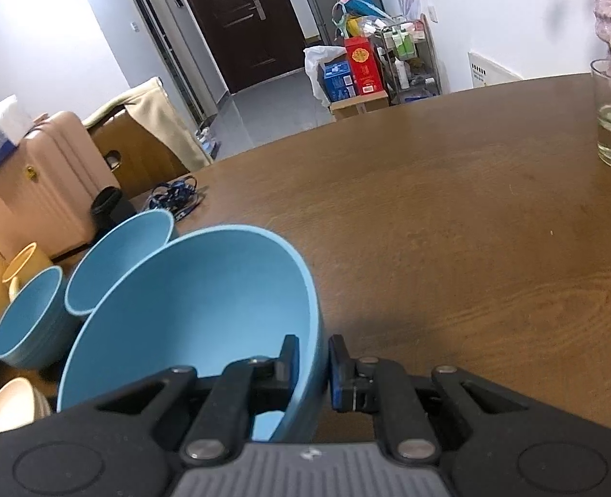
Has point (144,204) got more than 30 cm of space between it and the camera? Yes
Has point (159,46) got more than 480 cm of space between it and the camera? No
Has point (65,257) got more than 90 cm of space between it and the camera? No
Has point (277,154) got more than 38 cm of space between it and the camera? Yes
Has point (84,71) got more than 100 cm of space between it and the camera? Yes
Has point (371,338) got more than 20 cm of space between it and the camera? Yes
